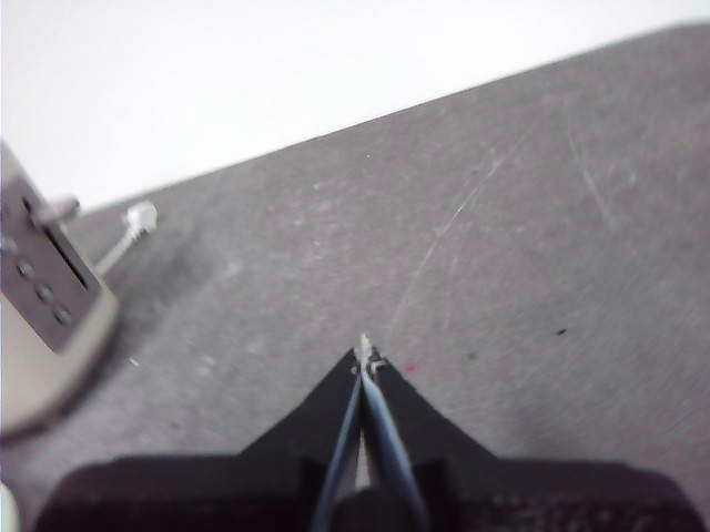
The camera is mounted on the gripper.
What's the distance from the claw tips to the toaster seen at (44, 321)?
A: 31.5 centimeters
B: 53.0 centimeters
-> A
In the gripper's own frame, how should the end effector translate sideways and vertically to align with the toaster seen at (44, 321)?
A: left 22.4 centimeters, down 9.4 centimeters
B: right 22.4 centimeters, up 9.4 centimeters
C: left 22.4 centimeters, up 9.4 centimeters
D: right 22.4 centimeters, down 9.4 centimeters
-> A
